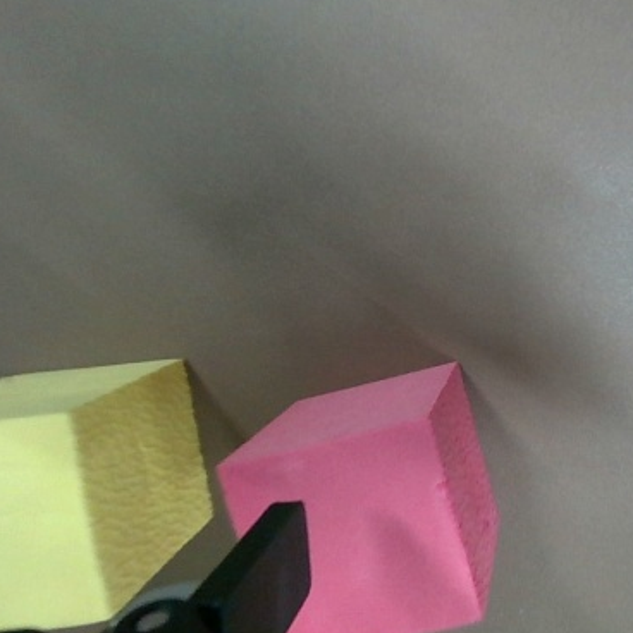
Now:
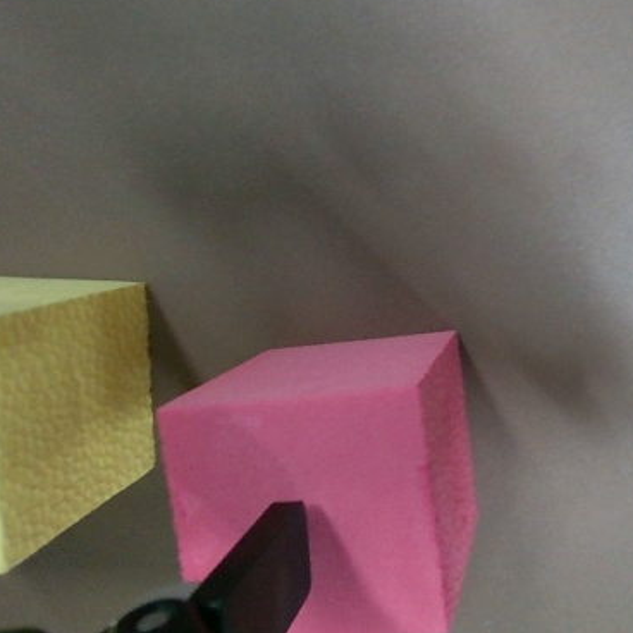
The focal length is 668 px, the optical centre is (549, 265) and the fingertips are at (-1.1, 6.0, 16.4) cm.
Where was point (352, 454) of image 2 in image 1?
[381, 481]
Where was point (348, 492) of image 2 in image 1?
[382, 514]
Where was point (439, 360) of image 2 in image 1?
[445, 390]
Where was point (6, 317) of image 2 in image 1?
[80, 407]
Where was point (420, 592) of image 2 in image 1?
[453, 587]
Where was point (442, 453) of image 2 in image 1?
[458, 469]
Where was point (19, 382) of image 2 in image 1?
[98, 460]
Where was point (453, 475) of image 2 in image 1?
[470, 487]
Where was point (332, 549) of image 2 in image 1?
[374, 562]
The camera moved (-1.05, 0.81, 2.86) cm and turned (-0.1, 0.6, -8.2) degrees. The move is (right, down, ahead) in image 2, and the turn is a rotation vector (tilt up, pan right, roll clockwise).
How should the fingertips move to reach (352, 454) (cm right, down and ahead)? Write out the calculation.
Match in image 1: (381, 481)
Lens distortion: small
Corrected for the turn = (381, 481) rotated by (0.1, -0.6, 8.2) degrees = (345, 454)
Parallax in x = 345 - 352 = -7 px, too small to triangulate
Depth ≈ 14.6 cm
Right of the camera = (x - centre x) · depth / focal length = (352 - 549) · 14.6 / 668 = -4.3 cm
Down from the camera = (y - centre y) · depth / focal length = (454 - 265) · 14.6 / 668 = 4.1 cm
From the fingertips = (right, down, depth) - fingertips = (-4.3, 4.1, 14.6) - (-1.1, 6.0, 16.4) = (-3.2, -1.9, -1.8) cm
Would the fingertips close on that exact spot? no
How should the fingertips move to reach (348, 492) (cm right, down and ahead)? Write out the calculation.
Match in image 1: (382, 514)
Lens distortion: small
Corrected for the turn = (382, 514) rotated by (0.1, -0.6, 8.2) degrees = (341, 486)
Parallax in x = 341 - 348 = -7 px, too small to triangulate
Depth ≈ 14.7 cm
Right of the camera = (x - centre x) · depth / focal length = (348 - 549) · 14.7 / 668 = -4.4 cm
Down from the camera = (y - centre y) · depth / focal length = (492 - 265) · 14.7 / 668 = 5.0 cm
From the fingertips = (right, down, depth) - fingertips = (-4.4, 5.0, 14.7) - (-1.1, 6.0, 16.4) = (-3.3, -1.0, -1.7) cm
Would the fingertips close on that exact spot? maybe
